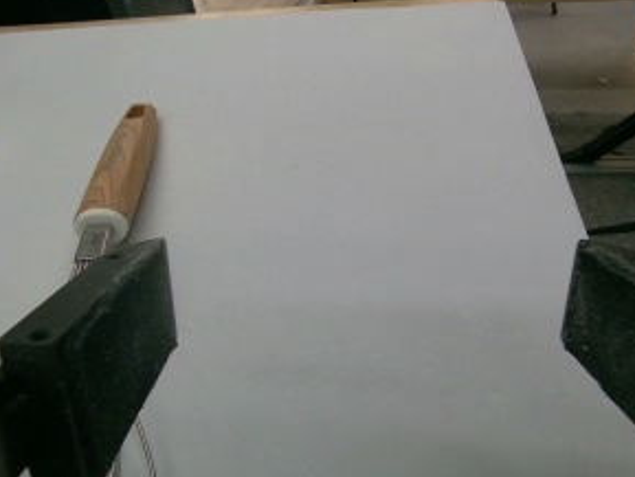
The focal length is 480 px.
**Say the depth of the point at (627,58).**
It's 1.79 m away.

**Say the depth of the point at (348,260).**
It's 0.18 m away.

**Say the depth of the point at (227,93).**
It's 0.31 m away.

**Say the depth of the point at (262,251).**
It's 0.19 m away.

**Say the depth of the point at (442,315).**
It's 0.15 m away.

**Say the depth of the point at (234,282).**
It's 0.18 m away.

